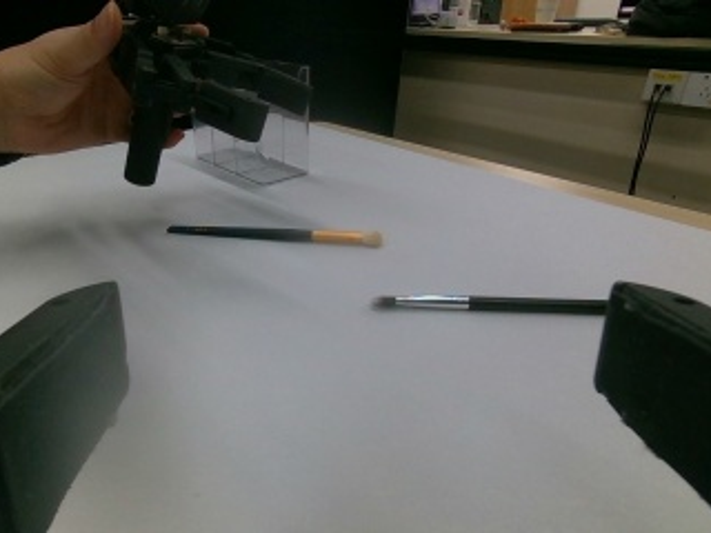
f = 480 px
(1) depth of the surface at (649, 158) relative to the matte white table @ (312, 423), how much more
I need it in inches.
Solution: 46.5 inches.
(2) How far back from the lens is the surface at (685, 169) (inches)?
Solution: It's 52.7 inches away.
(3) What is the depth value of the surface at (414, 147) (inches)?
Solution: Its depth is about 25.7 inches.
